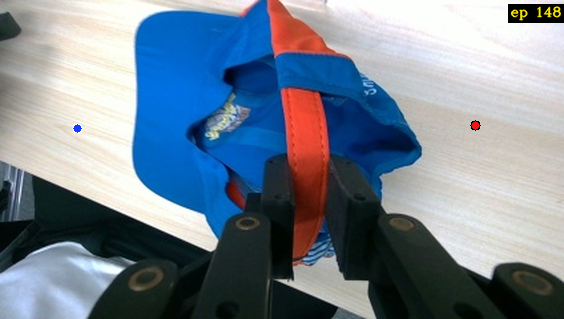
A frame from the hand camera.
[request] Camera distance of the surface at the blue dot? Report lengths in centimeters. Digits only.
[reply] 32
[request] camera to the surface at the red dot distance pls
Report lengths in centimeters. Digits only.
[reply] 22
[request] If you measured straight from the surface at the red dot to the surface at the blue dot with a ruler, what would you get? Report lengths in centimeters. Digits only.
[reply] 39
